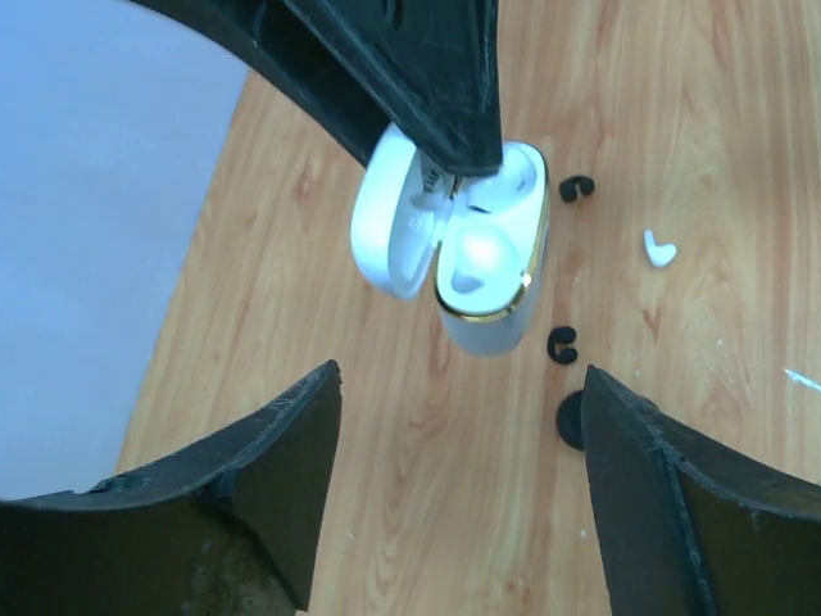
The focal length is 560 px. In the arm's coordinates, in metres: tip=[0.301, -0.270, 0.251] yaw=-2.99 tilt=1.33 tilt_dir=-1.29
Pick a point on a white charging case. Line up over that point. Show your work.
White charging case: at (425, 211)
Spot straight below the gripper: (639, 479)
Error right in the picture ≈ 0.010 m (measured in the arm's xy plane; from this camera angle, the point appears left of the landing spot)
Error up in the picture ≈ 0.027 m
Picture right, in the arm's axes = (cos(yaw), sin(yaw)) = (cos(-2.99), sin(-2.99)) = (-0.989, -0.151)
Picture up, in the arm's axes = (-sin(yaw), cos(yaw)) = (0.151, -0.989)
Move = error right × picture right + error up × picture up = 0.010 × (-0.989, -0.151) + 0.027 × (0.151, -0.989) = (-0.006, -0.028) m
Target = tip + move = (0.301, -0.270) + (-0.006, -0.028) = (0.295, -0.298) m
Length of the move = √((-0.006)² + (-0.028)²) = 0.029 m
Lined up already (within 0.02 m)? 0.029 ≥ 0.02, so no
